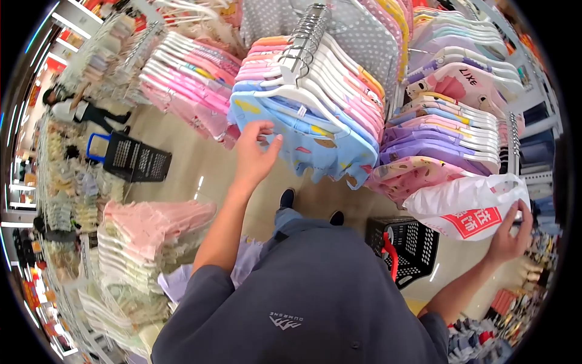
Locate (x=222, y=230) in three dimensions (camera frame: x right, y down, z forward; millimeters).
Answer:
(-112, 94, 330)

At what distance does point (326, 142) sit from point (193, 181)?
4.884ft

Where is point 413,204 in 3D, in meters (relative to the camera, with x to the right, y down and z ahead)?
(0.372, 0.070, 0.434)

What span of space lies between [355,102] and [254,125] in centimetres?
23.3

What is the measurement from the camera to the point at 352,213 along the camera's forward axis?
4.443 feet

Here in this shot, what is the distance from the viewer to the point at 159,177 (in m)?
1.485

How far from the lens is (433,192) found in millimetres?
382

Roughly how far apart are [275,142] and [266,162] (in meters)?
0.048

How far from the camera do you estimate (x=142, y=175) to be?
1260 millimetres

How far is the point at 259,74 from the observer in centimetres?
40.1

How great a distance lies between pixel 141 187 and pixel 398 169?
84.01 inches

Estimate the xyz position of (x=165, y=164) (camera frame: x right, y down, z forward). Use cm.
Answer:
(-111.3, -15.0, 151.2)

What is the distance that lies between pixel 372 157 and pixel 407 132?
0.474 ft

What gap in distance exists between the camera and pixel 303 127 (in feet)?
1.495

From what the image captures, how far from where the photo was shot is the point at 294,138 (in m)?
0.518

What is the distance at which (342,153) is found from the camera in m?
0.489

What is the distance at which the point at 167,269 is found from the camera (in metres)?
0.655
